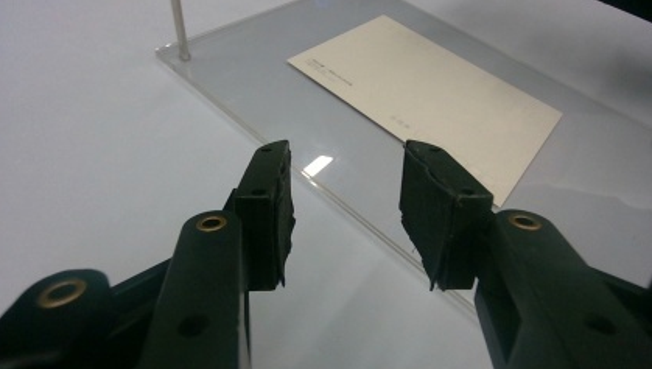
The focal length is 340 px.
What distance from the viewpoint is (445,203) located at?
0.273 ft

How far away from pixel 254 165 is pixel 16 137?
0.573 ft

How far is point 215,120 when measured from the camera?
213 mm

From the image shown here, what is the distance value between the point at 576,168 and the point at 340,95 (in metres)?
0.17

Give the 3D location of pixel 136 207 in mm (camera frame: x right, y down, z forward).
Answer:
(-95, 12, 168)

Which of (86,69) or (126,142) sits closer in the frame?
(126,142)

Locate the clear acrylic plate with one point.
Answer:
(252, 97)

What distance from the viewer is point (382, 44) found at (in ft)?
0.99

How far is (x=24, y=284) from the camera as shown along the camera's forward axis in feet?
0.46

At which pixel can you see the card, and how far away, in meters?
(430, 97), 0.262 meters

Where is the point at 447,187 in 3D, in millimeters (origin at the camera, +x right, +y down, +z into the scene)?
(30, 1, 83)

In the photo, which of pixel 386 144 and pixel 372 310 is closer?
pixel 372 310

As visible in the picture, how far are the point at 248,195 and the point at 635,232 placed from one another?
0.24m

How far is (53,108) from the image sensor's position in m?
0.20

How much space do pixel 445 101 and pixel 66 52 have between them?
0.28 meters

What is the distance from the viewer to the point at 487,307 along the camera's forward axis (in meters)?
0.08

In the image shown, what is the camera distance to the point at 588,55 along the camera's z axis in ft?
1.15

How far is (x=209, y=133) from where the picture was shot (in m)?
0.21

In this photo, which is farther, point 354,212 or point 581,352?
point 354,212
